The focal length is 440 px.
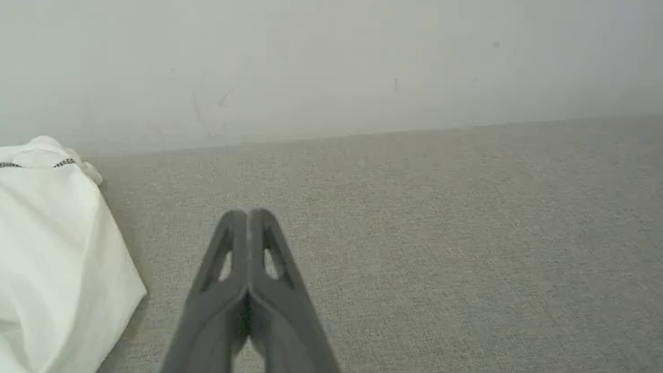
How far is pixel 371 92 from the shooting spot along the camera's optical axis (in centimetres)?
61.1

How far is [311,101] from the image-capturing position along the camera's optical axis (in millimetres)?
600

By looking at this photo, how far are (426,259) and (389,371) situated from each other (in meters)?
0.088

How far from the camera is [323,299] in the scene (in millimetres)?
276

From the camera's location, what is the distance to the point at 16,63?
477 mm

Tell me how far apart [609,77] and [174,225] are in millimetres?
656

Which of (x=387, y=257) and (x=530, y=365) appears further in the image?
(x=387, y=257)

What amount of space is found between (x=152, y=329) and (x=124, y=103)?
0.385m

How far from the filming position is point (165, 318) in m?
0.258

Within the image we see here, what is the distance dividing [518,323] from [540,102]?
1.635 ft

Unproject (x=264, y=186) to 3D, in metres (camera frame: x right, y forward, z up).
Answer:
(-0.059, 0.378, -0.001)

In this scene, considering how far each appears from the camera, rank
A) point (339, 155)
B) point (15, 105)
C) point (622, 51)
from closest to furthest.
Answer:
point (339, 155) → point (15, 105) → point (622, 51)

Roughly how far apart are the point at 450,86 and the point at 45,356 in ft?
1.865

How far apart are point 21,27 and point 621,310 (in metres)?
0.614

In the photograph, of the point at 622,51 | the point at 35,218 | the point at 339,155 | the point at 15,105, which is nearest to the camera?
the point at 35,218

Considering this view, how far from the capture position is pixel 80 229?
0.273 metres

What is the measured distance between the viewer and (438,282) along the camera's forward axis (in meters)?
0.291

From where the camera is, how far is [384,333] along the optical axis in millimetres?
258

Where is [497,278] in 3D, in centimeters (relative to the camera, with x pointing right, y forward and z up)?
(10.2, 29.6, -5.8)

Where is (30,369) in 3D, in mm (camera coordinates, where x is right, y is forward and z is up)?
(-159, 215, -99)

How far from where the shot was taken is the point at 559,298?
28.6cm
